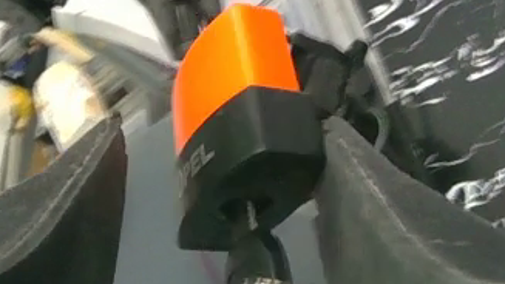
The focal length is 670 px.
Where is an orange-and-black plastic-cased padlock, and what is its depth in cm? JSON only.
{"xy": [249, 130], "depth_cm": 12.1}
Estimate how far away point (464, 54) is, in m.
0.630
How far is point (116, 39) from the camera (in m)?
0.563
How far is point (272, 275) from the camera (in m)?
0.118
